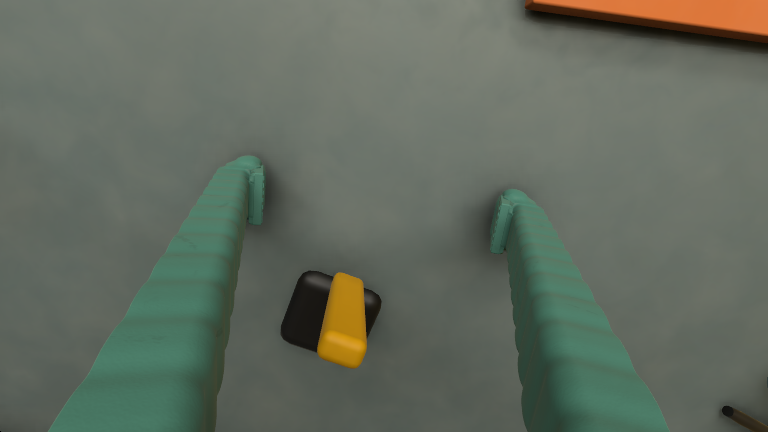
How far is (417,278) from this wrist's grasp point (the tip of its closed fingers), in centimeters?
7.7

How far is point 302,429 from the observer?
1.216 ft

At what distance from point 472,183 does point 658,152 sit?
0.148m

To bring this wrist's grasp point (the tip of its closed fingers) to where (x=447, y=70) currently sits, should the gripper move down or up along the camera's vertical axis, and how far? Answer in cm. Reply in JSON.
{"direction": "up", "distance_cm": 9.6}

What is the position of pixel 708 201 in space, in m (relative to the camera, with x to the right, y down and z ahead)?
(0.267, -0.012, 0.307)

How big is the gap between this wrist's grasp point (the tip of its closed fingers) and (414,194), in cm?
2.8

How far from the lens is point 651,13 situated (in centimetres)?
25.1

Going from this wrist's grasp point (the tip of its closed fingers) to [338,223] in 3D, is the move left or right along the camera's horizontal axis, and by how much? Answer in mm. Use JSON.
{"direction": "left", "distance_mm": 35}

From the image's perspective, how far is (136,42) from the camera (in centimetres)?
27.0

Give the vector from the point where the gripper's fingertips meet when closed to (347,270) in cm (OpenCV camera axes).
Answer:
(-2.9, 5.9, 1.9)

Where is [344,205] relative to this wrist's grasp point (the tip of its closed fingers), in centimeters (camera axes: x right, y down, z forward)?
(-3.0, 0.3, 0.3)

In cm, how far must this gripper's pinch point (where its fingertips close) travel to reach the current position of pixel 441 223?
5.4

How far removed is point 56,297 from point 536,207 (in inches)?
16.15

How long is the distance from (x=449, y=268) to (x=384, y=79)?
16.4cm

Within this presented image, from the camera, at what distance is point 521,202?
0.911ft

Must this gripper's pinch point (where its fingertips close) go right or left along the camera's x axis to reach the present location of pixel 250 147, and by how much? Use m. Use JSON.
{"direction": "left", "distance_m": 0.102}

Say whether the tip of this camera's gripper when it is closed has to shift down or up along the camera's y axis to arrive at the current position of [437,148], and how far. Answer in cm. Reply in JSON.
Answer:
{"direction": "up", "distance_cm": 4.1}

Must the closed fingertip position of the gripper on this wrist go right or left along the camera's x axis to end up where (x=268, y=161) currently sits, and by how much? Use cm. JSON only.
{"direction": "left", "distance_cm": 8.9}

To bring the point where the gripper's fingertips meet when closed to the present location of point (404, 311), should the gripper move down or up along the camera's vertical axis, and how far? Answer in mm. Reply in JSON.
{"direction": "down", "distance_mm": 97}

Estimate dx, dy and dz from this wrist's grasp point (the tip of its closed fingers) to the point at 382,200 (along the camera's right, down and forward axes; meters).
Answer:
(0.001, -0.001, 0.002)
